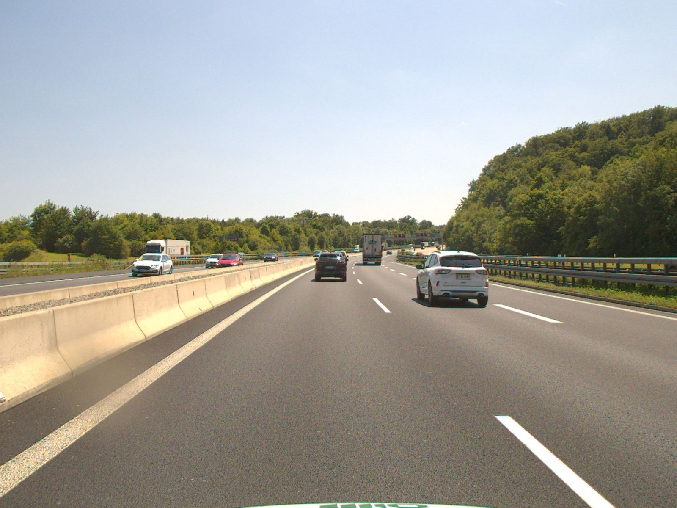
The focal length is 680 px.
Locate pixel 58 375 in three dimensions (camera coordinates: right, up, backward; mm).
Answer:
(-3214, -1326, -7844)

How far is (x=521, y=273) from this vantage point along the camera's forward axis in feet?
140

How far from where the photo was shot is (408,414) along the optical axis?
6677 millimetres

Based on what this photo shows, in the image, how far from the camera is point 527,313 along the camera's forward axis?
61.6 feet

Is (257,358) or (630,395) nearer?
(630,395)

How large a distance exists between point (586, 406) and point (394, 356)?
370cm

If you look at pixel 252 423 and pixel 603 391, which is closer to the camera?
pixel 252 423

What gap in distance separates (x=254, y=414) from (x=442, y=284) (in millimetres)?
14003

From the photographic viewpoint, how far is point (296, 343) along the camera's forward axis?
1164cm

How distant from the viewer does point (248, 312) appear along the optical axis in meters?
17.9

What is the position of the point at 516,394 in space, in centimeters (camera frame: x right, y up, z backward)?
(198, -150, -763)

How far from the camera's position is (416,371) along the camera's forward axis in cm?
910

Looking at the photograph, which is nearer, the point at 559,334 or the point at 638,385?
the point at 638,385

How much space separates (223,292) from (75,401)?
14.3 meters

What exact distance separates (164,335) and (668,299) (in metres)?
16.4

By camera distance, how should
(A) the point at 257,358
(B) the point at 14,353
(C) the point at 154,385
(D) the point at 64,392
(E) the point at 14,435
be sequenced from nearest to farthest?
(E) the point at 14,435 < (B) the point at 14,353 < (D) the point at 64,392 < (C) the point at 154,385 < (A) the point at 257,358

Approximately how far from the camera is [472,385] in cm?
819

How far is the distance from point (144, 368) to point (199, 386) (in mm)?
1644

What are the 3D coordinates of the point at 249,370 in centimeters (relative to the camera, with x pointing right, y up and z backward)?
(-118, -147, -906)

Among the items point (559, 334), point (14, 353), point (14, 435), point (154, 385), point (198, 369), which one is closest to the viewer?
point (14, 435)

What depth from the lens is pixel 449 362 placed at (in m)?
9.88

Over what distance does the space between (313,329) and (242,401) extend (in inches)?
266

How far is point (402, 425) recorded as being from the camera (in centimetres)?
618
